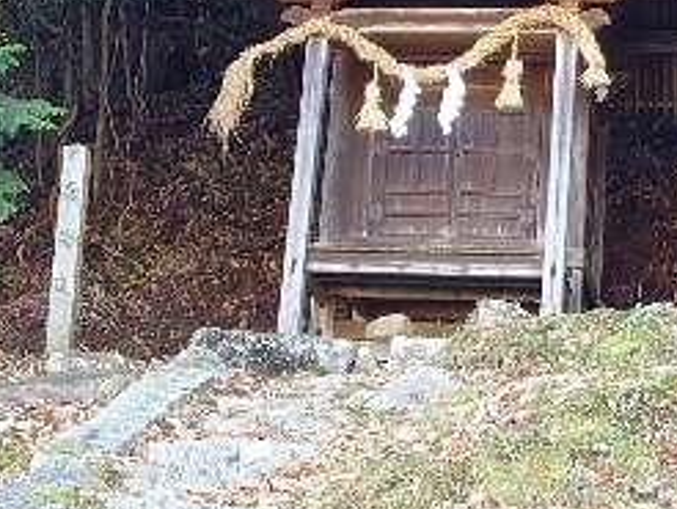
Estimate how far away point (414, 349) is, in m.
9.344
